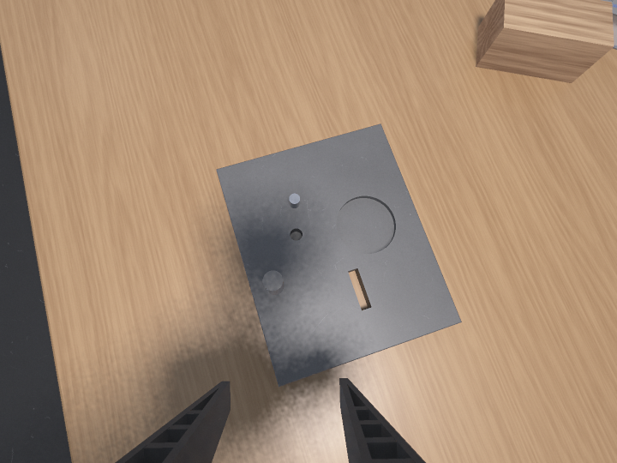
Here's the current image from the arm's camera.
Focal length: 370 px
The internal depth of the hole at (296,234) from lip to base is 0.7 centimeters.
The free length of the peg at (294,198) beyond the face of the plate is 0.8 centimeters.
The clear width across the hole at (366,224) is 3.4 centimeters.
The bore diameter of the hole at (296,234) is 0.7 centimeters.
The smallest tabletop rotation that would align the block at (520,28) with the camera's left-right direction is 9 degrees.
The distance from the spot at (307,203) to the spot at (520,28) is 16.1 centimeters.
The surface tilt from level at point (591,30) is 0 degrees.
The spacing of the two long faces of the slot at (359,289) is 0.6 centimeters.
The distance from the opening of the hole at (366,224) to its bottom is 0.4 centimeters.
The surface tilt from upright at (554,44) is 0 degrees.
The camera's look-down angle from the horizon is 76 degrees.
